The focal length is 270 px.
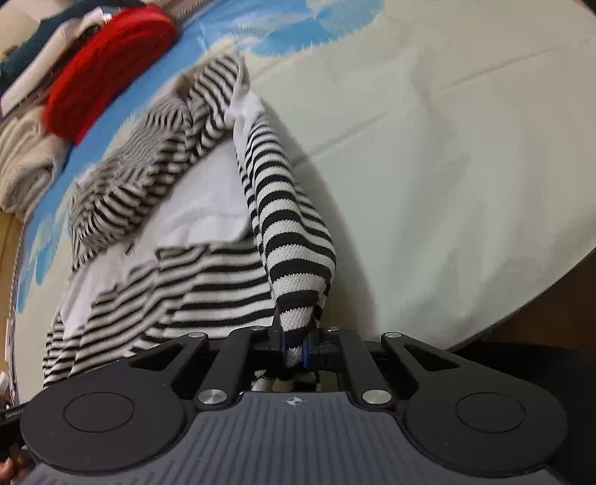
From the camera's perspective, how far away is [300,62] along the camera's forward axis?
0.323 metres

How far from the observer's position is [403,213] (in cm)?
19.7

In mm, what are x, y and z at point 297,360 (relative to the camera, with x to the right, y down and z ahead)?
(1, 41, 100)

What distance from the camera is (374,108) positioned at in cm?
24.2

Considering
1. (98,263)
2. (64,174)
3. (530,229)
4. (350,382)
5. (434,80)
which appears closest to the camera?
(350,382)

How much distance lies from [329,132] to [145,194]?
0.230 m

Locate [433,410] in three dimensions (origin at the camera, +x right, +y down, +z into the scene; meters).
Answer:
(0.031, 0.035, 0.049)

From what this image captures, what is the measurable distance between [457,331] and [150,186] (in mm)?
348

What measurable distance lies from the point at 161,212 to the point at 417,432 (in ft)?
1.093

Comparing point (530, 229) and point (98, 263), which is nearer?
point (530, 229)

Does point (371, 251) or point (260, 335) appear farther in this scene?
point (371, 251)

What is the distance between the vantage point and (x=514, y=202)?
15.9 cm

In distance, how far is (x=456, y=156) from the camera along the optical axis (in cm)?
19.1

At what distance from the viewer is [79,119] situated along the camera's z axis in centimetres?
68.6

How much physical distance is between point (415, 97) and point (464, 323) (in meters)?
0.211

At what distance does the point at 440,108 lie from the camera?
0.210m

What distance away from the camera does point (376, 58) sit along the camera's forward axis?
0.875ft

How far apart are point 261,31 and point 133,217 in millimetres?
420

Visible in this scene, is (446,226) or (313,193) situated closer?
(446,226)

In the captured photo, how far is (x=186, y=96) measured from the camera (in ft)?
1.235

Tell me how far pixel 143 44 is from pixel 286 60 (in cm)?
63.6

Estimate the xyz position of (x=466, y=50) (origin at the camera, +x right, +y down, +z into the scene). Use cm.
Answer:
(20.2, -23.7, 21.5)

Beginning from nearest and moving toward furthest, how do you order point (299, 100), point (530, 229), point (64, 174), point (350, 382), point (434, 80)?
point (350, 382)
point (530, 229)
point (434, 80)
point (299, 100)
point (64, 174)
